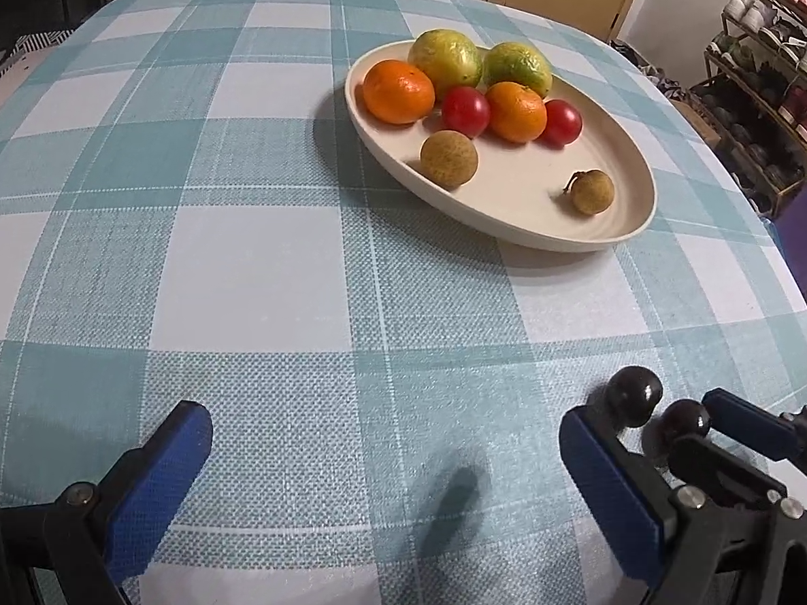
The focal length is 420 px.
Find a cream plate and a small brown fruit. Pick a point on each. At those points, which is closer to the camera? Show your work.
Cream plate: at (516, 200), depth ≈ 20.9 cm
Small brown fruit: at (448, 158), depth ≈ 18.6 cm
Compare the depths: 18.6 < 20.9
Closer: small brown fruit
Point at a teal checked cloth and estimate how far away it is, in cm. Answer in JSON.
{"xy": [171, 219], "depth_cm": 16.6}
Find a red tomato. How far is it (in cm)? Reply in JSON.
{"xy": [466, 111], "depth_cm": 21.3}
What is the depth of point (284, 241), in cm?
17.0
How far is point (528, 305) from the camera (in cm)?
17.5
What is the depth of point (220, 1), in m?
0.323
